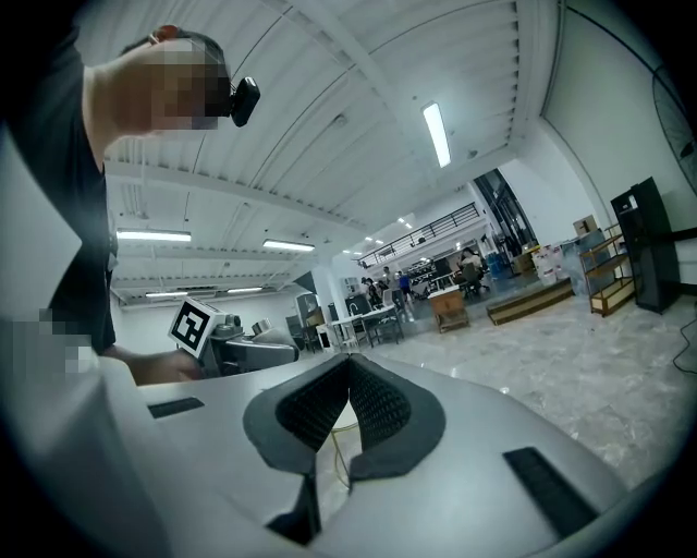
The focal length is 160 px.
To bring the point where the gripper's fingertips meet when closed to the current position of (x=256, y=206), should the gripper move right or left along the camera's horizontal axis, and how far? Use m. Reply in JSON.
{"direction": "left", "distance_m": 1.428}

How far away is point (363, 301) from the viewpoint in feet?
14.195

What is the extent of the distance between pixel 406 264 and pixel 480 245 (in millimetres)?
3218

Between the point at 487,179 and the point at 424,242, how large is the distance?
3.613 m

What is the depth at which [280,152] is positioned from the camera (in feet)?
5.001

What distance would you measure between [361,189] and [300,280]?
3376 mm

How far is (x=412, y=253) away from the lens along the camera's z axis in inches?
195.52

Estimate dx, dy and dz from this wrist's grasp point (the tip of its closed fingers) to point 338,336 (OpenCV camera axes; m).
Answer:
(-0.318, 1.667, 4.238)

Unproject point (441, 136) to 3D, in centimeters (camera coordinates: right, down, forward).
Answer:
(107.7, -161.2, 144.6)

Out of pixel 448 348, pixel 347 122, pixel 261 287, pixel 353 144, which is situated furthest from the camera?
pixel 261 287

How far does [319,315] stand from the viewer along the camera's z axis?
16.568ft

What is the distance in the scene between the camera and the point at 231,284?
428.4 cm

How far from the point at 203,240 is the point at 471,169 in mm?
5328

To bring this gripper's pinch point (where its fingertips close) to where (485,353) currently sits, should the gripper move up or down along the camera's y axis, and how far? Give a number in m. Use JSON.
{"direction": "down", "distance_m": 0.890}

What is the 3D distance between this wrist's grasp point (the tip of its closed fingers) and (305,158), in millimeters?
2254

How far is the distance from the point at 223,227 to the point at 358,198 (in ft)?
8.077

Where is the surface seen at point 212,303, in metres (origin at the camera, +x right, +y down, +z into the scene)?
(-4.183, 0.909, 4.122)

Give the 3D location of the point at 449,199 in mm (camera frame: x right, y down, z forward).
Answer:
(3643, -2710, 5201)

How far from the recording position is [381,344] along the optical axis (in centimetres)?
352.9

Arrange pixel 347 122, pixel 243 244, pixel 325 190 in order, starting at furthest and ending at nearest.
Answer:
pixel 243 244 > pixel 325 190 > pixel 347 122

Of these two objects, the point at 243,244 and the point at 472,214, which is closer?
the point at 243,244

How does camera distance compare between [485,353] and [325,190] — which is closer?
[485,353]

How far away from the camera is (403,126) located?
1543mm

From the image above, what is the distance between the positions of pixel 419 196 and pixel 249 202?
325.1cm

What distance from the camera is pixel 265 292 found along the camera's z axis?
491.4 cm

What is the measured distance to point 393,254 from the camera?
503.5cm

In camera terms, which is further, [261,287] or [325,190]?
[261,287]
